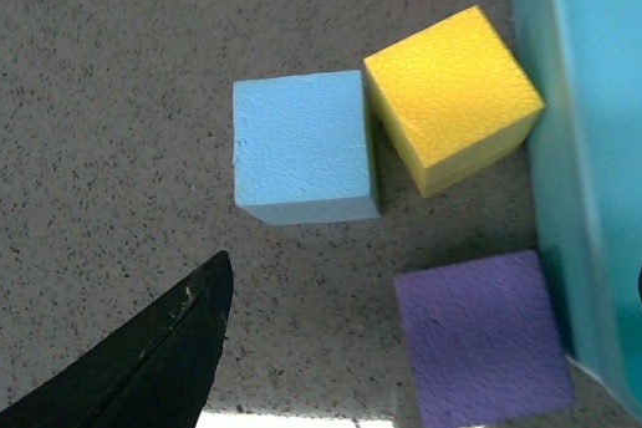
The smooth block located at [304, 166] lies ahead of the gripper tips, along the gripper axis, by 10.4 centimetres.
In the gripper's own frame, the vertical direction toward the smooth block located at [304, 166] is down.
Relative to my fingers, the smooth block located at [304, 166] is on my left.
